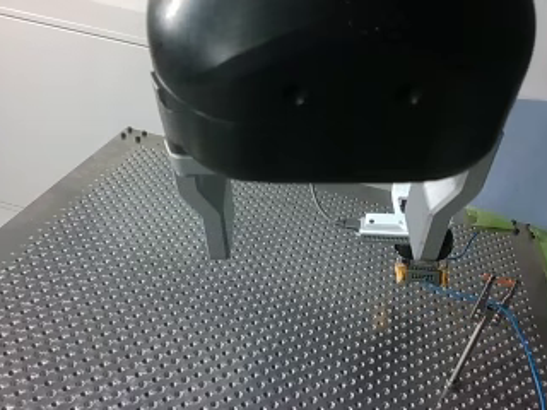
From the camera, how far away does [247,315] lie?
66.4 cm

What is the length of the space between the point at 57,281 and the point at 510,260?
2.316 feet

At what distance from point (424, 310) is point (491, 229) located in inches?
12.13

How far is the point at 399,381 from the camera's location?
1.992 feet

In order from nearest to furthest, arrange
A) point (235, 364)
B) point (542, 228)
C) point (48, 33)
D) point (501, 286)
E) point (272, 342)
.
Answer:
point (235, 364)
point (272, 342)
point (501, 286)
point (542, 228)
point (48, 33)

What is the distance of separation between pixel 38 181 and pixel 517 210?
4.938 ft

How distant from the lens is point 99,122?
1636mm

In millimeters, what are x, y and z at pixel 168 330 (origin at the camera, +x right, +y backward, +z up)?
(-126, -621, -151)

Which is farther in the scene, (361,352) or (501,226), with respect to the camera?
(501,226)

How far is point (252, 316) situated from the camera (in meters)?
0.662

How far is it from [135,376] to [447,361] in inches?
14.90

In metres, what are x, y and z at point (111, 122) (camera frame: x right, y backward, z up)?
(-0.498, -1.627, 0.255)

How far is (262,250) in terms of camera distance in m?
0.787

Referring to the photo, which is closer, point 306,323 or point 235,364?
point 235,364

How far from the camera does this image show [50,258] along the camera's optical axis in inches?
27.49

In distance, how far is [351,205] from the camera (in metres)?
0.944

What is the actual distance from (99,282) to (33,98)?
3.859 ft

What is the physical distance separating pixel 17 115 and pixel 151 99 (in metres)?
0.465

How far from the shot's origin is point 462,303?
2.469 feet

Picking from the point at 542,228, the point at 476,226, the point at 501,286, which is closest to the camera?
the point at 501,286

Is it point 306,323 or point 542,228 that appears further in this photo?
point 542,228

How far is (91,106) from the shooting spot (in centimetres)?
161.3

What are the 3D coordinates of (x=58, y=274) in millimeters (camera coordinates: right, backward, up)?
(-276, -675, -89)
